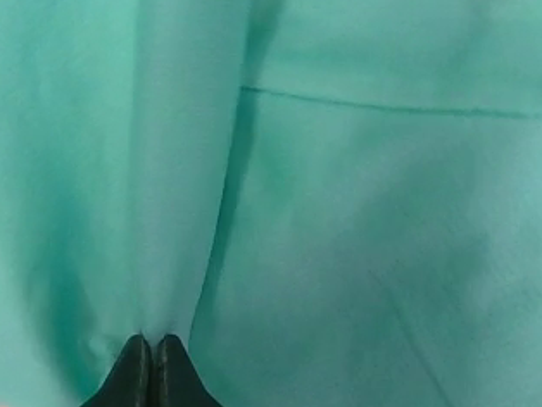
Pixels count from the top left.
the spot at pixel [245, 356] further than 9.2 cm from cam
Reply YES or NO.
YES
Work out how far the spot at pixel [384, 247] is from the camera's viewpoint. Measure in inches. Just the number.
5.6
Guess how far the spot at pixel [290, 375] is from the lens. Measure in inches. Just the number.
5.9
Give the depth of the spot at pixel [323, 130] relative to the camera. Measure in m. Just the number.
0.140
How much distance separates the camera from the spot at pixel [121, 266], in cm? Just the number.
15.0
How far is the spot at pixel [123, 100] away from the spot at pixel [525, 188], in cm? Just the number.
8.1
